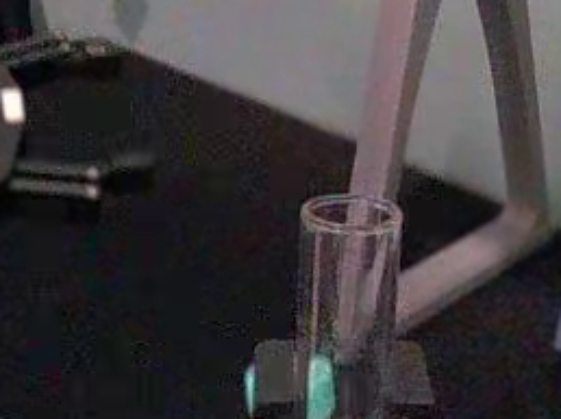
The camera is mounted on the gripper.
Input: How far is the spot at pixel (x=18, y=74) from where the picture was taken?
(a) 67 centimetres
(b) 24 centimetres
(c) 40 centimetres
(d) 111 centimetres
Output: c
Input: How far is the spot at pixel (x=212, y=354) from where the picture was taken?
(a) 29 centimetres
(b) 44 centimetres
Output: b
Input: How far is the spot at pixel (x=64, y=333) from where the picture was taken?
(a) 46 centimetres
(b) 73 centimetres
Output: a
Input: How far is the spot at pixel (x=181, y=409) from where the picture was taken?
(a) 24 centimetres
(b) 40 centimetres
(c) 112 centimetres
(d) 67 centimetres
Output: b
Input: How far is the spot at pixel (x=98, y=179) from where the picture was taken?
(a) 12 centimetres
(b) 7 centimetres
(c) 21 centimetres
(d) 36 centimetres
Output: d
